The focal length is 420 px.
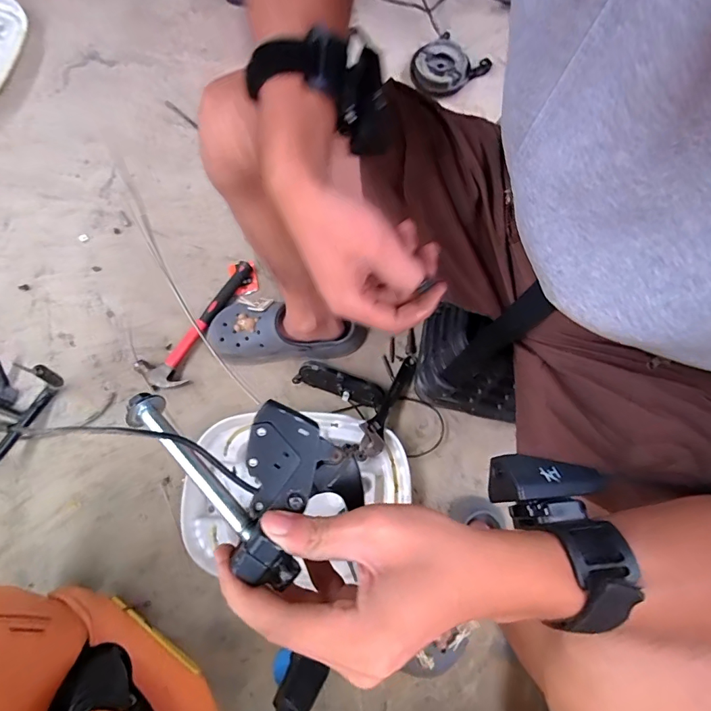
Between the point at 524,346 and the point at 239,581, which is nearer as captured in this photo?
the point at 239,581

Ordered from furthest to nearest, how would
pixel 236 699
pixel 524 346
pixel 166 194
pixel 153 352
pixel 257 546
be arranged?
pixel 166 194
pixel 153 352
pixel 236 699
pixel 524 346
pixel 257 546

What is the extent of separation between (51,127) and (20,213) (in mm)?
206

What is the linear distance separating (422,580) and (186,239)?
0.801m

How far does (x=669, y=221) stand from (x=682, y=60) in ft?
0.328

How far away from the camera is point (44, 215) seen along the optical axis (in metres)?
0.847

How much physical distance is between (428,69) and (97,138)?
0.719 m

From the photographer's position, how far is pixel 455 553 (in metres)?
0.212

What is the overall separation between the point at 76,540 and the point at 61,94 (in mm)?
938

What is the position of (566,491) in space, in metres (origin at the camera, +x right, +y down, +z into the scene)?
(0.133, 0.085, 0.263)

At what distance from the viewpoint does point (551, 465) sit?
0.892 ft

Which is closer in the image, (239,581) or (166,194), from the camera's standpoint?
(239,581)

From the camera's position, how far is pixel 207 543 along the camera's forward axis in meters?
0.665

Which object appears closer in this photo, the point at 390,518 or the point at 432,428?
the point at 390,518

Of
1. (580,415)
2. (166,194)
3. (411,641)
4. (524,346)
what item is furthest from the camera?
(166,194)

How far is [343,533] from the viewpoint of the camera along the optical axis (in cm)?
21.1

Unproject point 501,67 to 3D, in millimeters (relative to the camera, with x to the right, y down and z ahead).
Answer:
(314, -617, 897)

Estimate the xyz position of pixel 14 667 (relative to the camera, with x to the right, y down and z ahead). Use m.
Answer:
(-0.317, 0.290, 0.389)

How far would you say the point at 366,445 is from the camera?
0.685 m

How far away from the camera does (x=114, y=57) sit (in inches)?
37.51

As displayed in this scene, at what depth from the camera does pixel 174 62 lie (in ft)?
3.112

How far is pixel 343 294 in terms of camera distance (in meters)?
0.281

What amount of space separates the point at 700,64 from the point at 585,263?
0.130 meters
